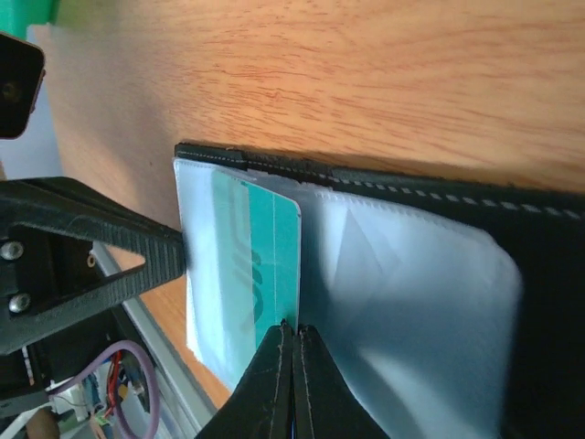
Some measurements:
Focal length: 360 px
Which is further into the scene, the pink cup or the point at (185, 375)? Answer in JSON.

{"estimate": null}

